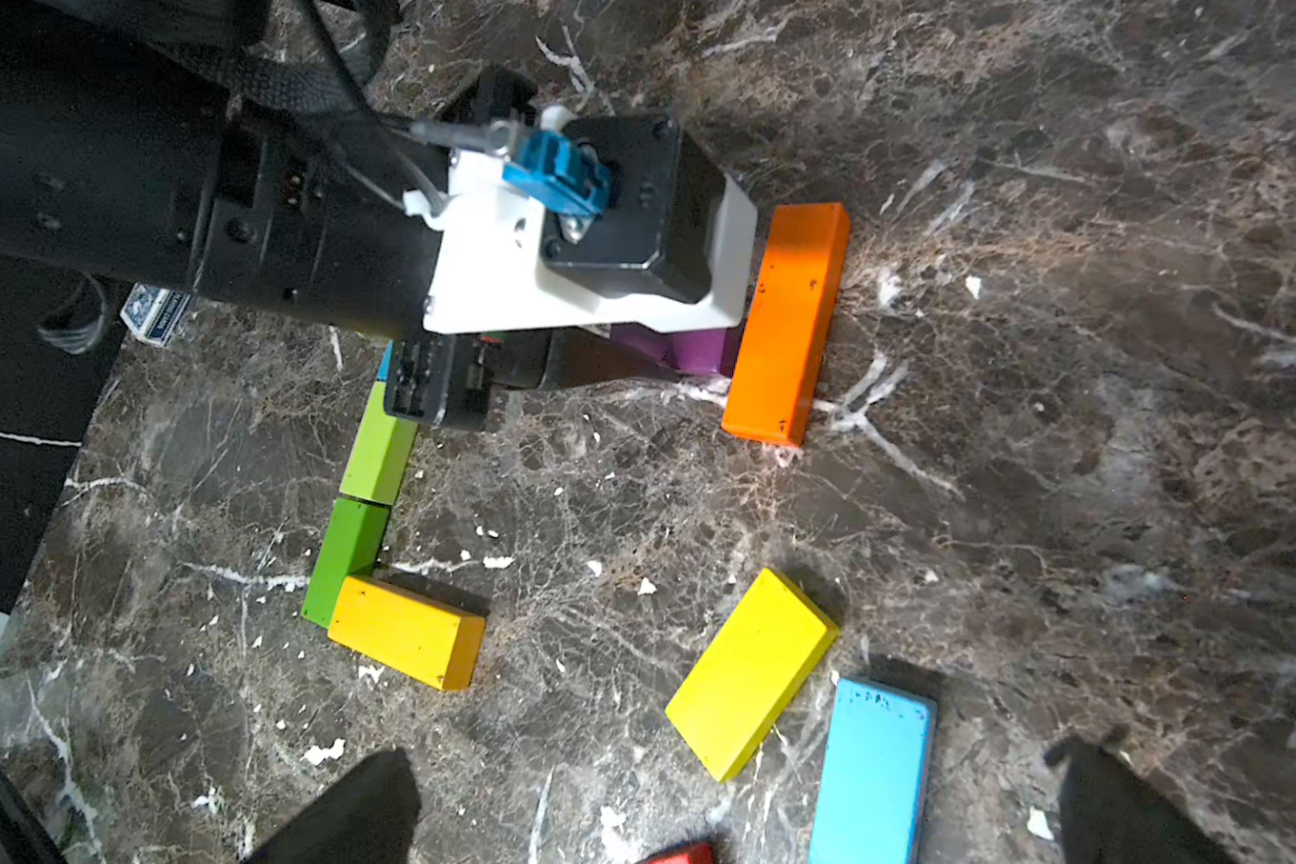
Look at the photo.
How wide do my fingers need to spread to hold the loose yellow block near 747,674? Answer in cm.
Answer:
Around 3.2 cm, I'd say.
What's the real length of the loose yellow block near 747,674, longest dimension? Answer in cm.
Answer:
Around 6.3 cm, longest side.
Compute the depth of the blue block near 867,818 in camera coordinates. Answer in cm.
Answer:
The depth is 18.6 cm.
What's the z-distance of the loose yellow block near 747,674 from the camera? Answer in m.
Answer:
Depth: 0.215 m.
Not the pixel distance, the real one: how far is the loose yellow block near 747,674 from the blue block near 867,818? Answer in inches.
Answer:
Close to 2.1 in.
